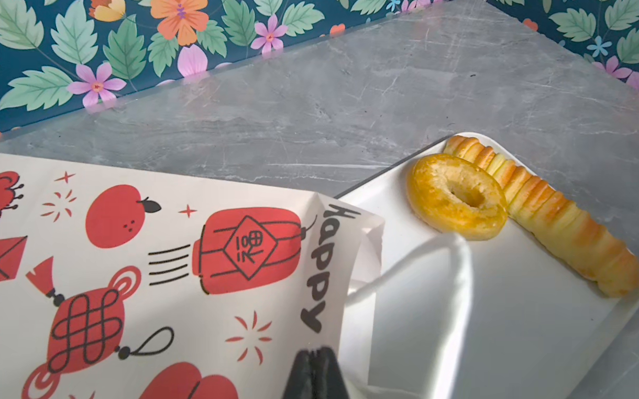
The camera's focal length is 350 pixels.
What's the z-distance of the spot at x=547, y=24 from the camera (cm)? Number only.
Answer:
63.8
Is the spot at x=509, y=58 more than 30 centimetres from where the picture was taken? (Y/N)
Answer:
Y
What's the z-distance of the spot at x=582, y=353 from the camera (cm)? Number only.
Answer:
29.8
Okay, the spot at x=324, y=83 versus the spot at x=614, y=273: which one's closer to the camera?
Answer:
spot at x=614, y=273
How much distance separates the camera from the spot at x=389, y=17 (cm)? Number only.
Answer:
61.3
